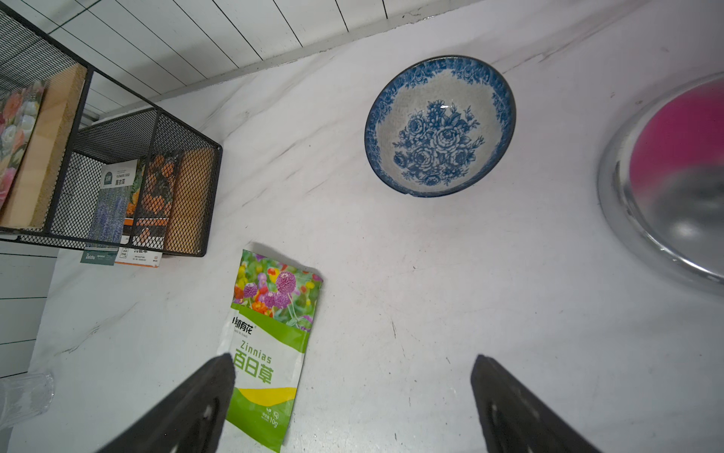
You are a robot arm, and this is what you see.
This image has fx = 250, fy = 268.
(1) The blue-and-white bowl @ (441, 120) — how much sideways and how much up or down to line up? Answer in a sentence.
Solution: Getting the TCP in line with the blue-and-white bowl takes 3.3 inches right and 2.5 inches up.
(2) Would you say the seed bag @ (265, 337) is less than 18 inches from the gripper's fingertips? Return a boolean.
Solution: true
(3) Give the along-axis distance from the fingertip plane to the blue-and-white bowl. Answer in a sentence.
Solution: For the fingertips to be even with the blue-and-white bowl, the arm must advance 8.3 inches.
